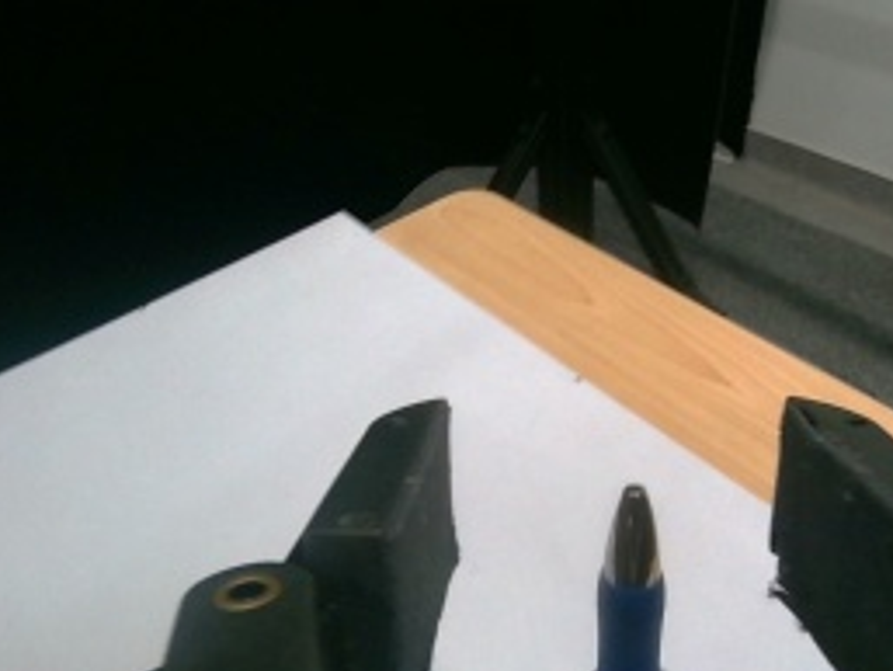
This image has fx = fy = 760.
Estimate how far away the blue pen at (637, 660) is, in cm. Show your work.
Physical span ≈ 1.0 cm
Opposite edges: (600, 659), (659, 661)
Apparent span = √((659 - 600)² + (661 - 659)²) = 59 px
Distance = focal length · physical span / apparent span = 760 · 1.0 / 59 = 12.9 cm
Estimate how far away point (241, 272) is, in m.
0.410
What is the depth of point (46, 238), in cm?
79.3
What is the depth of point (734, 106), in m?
1.721
